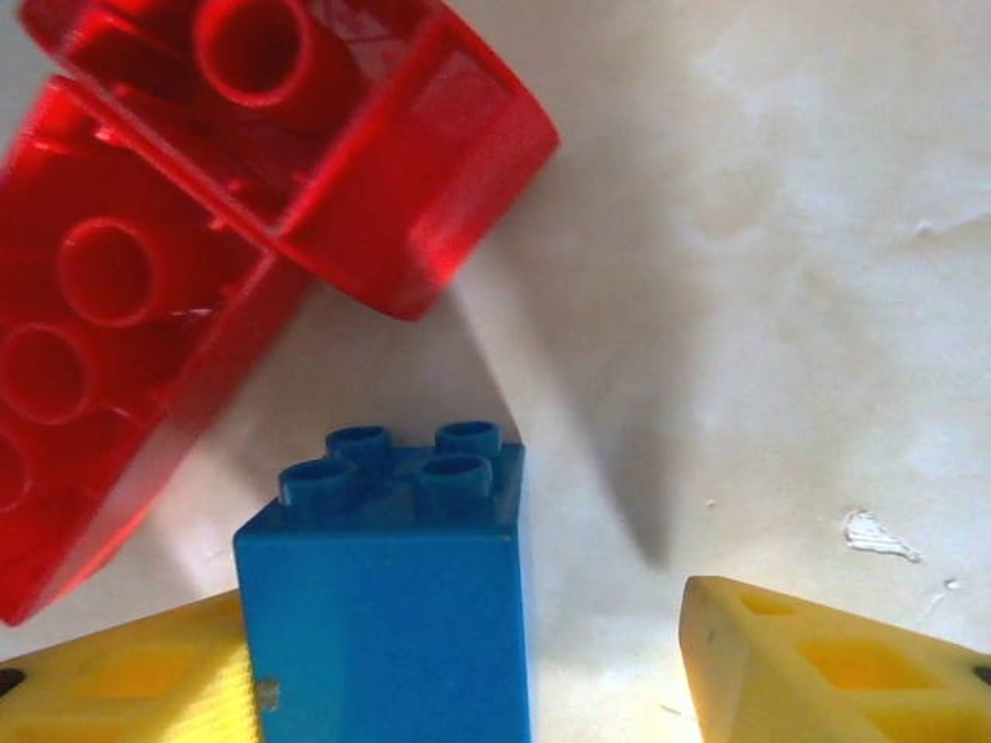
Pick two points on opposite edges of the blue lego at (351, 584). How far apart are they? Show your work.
Real size ≈ 3.0 cm
Edges: (241, 586), (520, 581)
Apparent size = √((520 - 241)² + (586 - 581)²) = 279 px
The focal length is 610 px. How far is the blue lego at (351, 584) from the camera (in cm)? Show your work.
Depth = focal length · real size / apparent size = 610 · 3.0 / 279 = 6.6 cm
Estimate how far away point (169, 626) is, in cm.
7.3
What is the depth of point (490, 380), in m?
0.093
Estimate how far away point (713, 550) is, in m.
0.095
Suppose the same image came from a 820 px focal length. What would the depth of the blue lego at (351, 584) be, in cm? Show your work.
Depth = focal length · real size / apparent size = 820 · 3.0 / 279 = 8.8 cm
